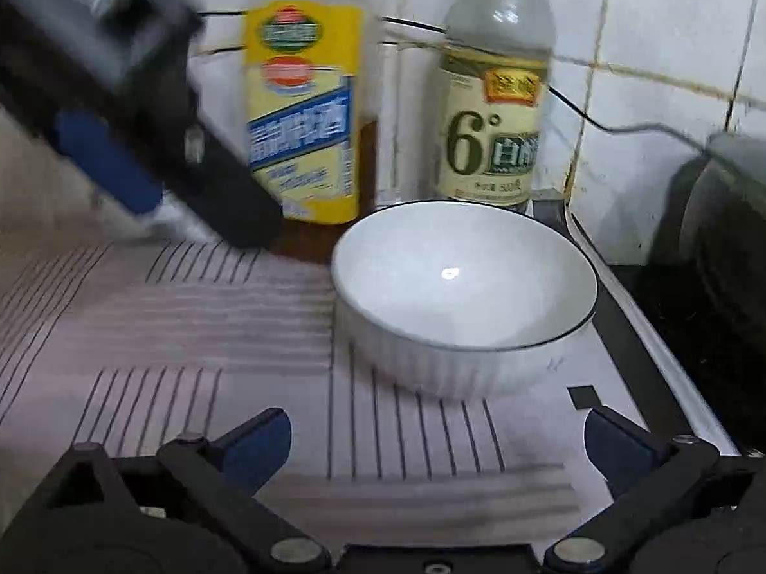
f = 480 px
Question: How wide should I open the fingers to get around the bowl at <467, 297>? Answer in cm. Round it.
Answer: 10 centimetres

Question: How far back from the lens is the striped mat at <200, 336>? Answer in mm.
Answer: 237 millimetres

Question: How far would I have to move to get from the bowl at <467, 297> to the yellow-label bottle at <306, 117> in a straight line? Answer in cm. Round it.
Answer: 13 centimetres

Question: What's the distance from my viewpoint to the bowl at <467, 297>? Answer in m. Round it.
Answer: 0.25 metres

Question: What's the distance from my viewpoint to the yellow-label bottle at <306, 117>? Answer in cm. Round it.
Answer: 24 centimetres

